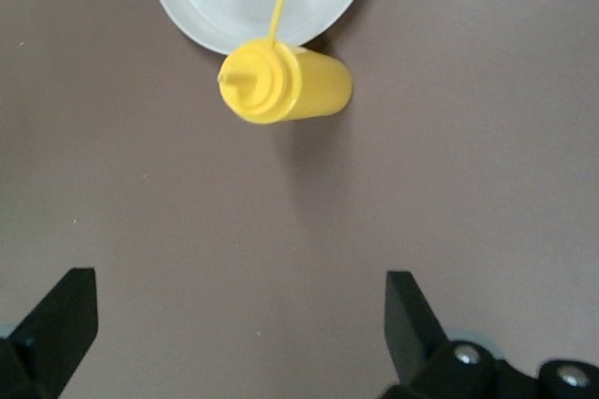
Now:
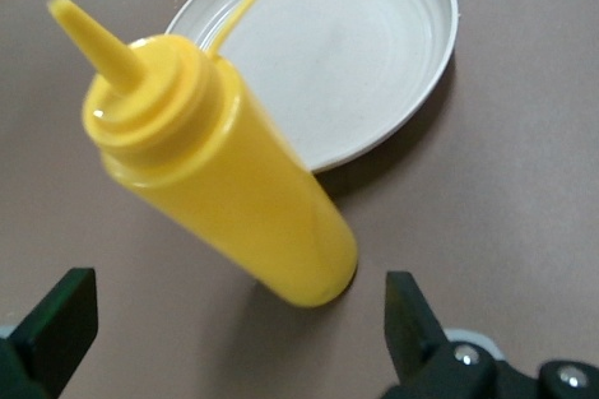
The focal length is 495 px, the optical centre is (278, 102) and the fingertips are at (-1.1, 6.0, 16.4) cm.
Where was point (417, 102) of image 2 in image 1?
out of view
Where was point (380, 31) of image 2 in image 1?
out of view
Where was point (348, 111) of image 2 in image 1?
out of view
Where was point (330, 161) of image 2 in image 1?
[316, 34]
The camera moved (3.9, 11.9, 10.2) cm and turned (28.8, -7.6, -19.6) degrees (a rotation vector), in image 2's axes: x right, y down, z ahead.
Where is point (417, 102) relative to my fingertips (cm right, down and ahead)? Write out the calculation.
Same point in image 1: out of view, so can't triangulate
Depth ≈ 24.1 cm
Right of the camera = (x − centre x) × depth ÷ focal length = (417 − 278) × 24.1 ÷ 495 = 6.8 cm
Down from the camera = (y − centre y) × depth ÷ focal length = (102 − 102) × 24.1 ÷ 495 = 0.0 cm
Offset = (right, down, depth) − fingertips = (6.8, 0.0, 24.1) − (-1.1, 6.0, 16.4) = (7.9, -6.0, 7.7) cm
Would closing now pinch that exact spot? no
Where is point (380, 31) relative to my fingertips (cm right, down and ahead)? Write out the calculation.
Same point in image 1: out of view, so can't triangulate
Depth ≈ 30.7 cm
Right of the camera = (x − centre x) × depth ÷ focal length = (380 − 278) × 30.7 ÷ 495 = 6.3 cm
Down from the camera = (y − centre y) × depth ÷ focal length = (31 − 102) × 30.7 ÷ 495 = -4.4 cm
Offset = (right, down, depth) − fingertips = (6.3, -4.4, 30.7) − (-1.1, 6.0, 16.4) = (7.4, -10.4, 14.3) cm
Would closing now pinch that exact spot? no
